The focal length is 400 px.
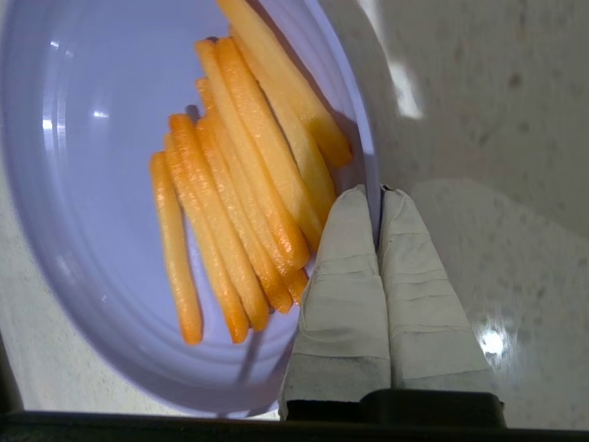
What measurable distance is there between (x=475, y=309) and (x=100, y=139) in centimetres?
20.0

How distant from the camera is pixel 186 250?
196 mm

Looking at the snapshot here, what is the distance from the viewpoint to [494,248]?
0.135 meters

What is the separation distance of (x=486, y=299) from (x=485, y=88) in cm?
7.5

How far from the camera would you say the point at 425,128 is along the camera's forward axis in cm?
13.6

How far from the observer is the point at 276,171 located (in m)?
0.150

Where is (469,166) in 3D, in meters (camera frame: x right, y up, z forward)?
(0.061, 0.019, 0.132)

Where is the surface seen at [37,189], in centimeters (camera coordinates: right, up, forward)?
(-13.7, 1.7, 22.6)

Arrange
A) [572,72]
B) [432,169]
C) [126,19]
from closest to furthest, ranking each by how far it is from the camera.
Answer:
[572,72] < [432,169] < [126,19]

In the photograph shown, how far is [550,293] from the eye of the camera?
12.8cm

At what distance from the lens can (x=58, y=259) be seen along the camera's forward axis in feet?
0.743

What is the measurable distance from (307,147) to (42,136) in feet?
0.527

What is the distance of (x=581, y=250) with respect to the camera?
11.9 centimetres

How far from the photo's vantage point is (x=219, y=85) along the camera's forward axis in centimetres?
16.0

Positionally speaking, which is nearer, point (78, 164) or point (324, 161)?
point (324, 161)

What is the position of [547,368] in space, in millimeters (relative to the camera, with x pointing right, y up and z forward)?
(93, -54, 135)

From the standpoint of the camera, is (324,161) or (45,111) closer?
(324,161)

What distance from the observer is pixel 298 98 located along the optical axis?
0.141 meters

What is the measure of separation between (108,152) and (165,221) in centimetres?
5.9

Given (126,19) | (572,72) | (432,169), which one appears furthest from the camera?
(126,19)

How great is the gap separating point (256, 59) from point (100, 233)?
0.139m

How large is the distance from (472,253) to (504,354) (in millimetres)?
42

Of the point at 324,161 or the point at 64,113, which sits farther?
the point at 64,113
